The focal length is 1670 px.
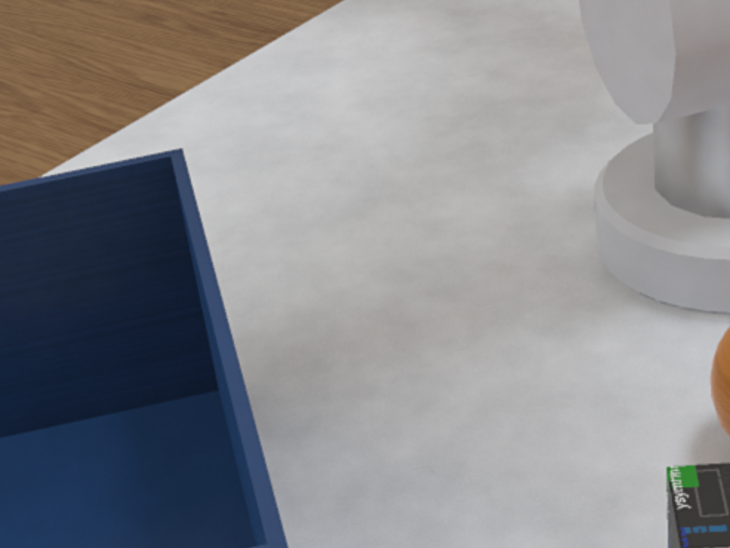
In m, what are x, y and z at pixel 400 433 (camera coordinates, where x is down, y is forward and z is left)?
(0.067, 0.696, -0.015)

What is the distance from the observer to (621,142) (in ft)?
2.916

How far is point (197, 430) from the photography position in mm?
710

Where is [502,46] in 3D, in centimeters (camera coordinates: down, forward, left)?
(-13.6, 101.0, -8.2)

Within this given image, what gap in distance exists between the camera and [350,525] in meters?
0.649

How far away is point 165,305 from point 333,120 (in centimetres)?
27.5

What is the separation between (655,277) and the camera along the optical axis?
74.6cm

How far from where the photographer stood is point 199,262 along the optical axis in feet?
1.959

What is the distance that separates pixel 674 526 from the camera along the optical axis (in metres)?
0.505

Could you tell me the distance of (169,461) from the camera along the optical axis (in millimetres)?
693

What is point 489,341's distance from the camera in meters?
0.746

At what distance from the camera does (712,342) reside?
0.725 meters

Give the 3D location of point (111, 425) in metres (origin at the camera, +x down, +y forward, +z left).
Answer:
(0.066, 0.720, 0.110)
